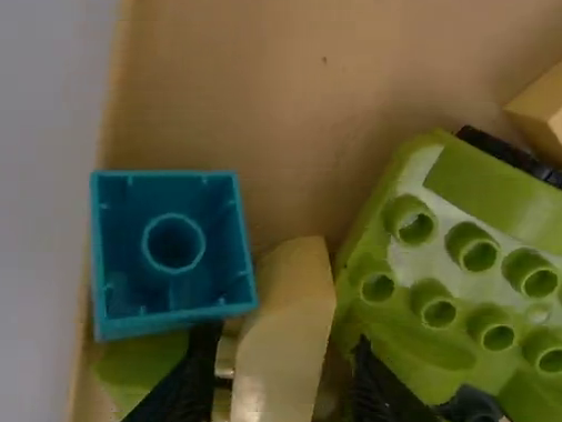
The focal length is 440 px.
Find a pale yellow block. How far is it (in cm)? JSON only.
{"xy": [283, 379], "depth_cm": 9.8}
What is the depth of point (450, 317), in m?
0.097
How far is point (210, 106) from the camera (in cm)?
10.8
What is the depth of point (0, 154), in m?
0.119
